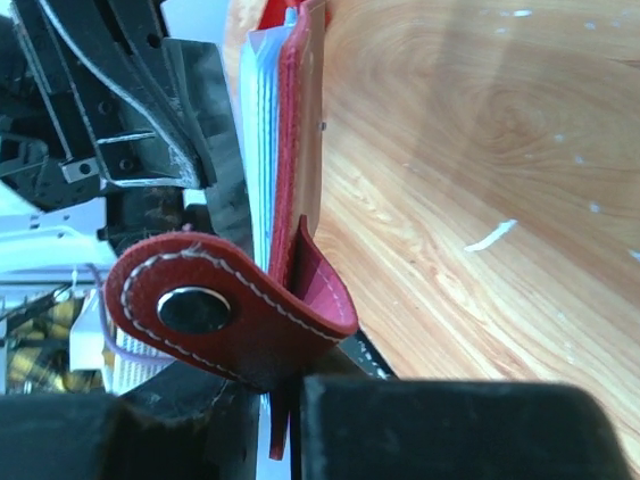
Could you check which is nearer to the camera, the spot at pixel [572, 175] or the spot at pixel [476, 140]? -> the spot at pixel [572, 175]
Could you check which is nearer to the camera, the spot at pixel [600, 96] or the spot at pixel [33, 116]? -> the spot at pixel [600, 96]
Could you check which is nearer to the camera, the spot at pixel [510, 288] or the spot at pixel [50, 215]? -> the spot at pixel [510, 288]
Tell me the distance from the viewpoint to the spot at pixel [482, 206]. I need it in mm. Roughly is fine. Spell it out. -> two hundred fifty-two millimetres
From the spot at pixel [50, 215], how far is the spot at pixel [33, 116]? I need it in mm. Roughly is fine. Spell it out. -> one hundred sixty-one millimetres
